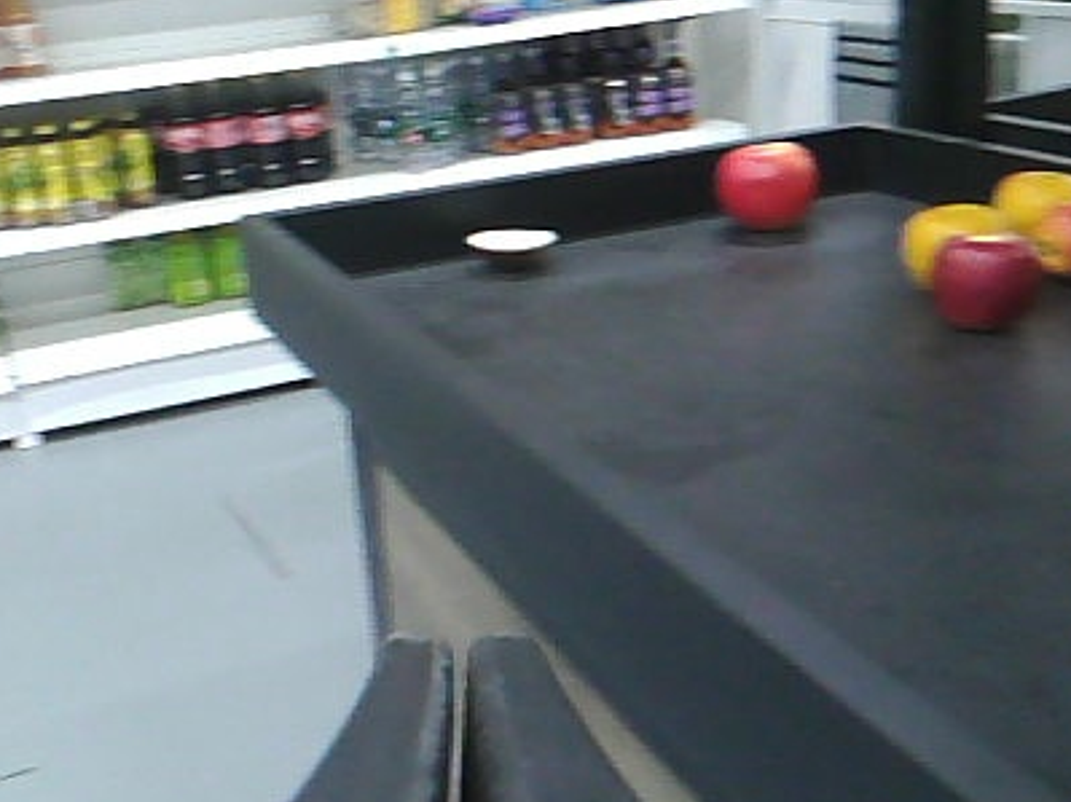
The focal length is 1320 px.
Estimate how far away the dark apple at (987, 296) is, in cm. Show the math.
True size ≈ 7.3 cm
Endpoints: (987, 234), (987, 331)
Size in the image = 331 − 234 = 97 px
Depth = focal length × true size ÷ size in the image = 1320 × 7.3 ÷ 97 = 99.3 cm
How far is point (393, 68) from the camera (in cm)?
311.0
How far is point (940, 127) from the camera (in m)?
1.443
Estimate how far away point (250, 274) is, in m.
1.240
